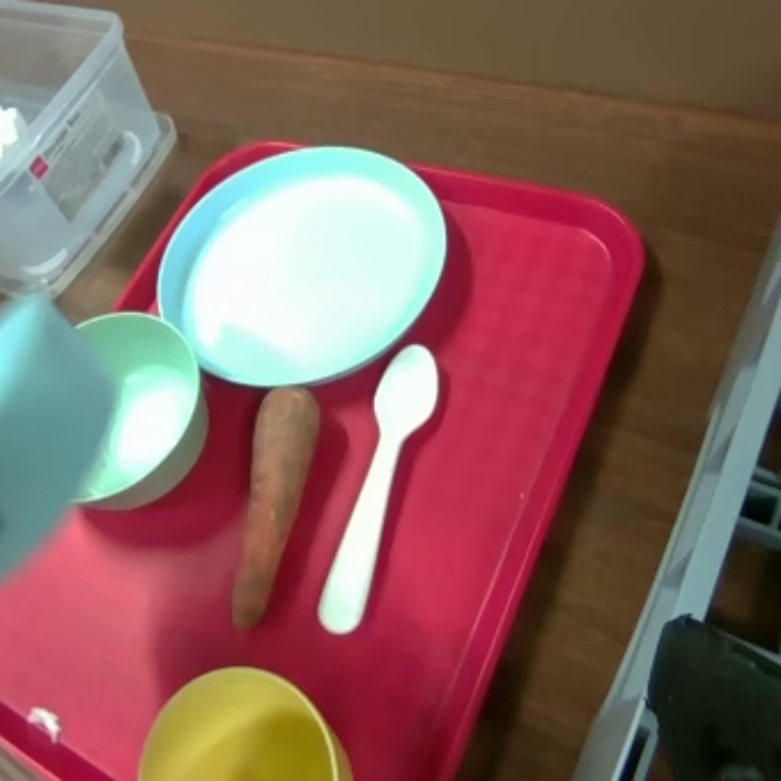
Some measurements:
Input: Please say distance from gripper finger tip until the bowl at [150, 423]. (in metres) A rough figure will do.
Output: It's 0.37 metres.
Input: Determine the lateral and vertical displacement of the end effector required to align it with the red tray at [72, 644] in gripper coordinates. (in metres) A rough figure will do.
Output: In the gripper's own frame, pointing the fingers straight at the red tray at [72, 644] calls for a shift of 0.12 metres to the left and 0.22 metres down.
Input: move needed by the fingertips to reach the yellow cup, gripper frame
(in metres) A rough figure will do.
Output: 0.02 metres to the left, 0.19 metres down and 0.14 metres forward, relative to the hand.
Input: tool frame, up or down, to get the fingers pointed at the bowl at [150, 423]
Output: For pointing at the bowl at [150, 423], the required vertical shift in the gripper's own frame is down.
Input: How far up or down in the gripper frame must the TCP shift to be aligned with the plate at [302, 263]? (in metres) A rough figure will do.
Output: The up/down offset of the plate at [302, 263] from the tool axis, in the tool frame, is 0.06 metres down.
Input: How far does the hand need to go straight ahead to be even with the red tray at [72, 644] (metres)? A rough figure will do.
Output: Close to 0.23 metres.
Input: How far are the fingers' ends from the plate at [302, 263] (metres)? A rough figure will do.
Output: Close to 0.41 metres.
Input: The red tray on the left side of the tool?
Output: yes
